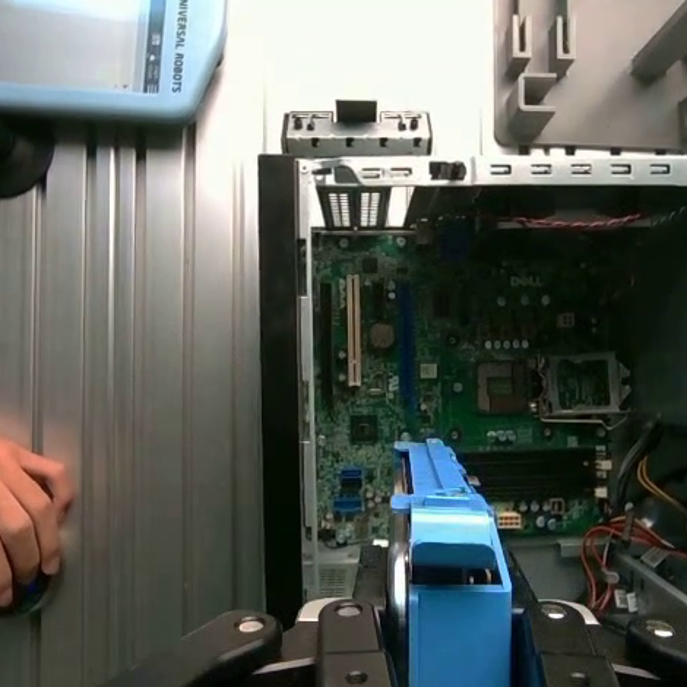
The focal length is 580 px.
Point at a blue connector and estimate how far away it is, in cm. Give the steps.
Location: (458, 617)
Endpoints: (411, 571), (504, 562)
Size in the image = √((504 − 411)² + (571 − 562)²) = 93 px
Physical size ≈ 1.9 cm
Distance from the camera = focal length × physical size ÷ size in the image = 580 × 1.9 ÷ 93 = 11.8 cm
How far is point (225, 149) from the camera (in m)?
0.473
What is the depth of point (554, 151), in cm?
48.6
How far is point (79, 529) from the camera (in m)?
0.458
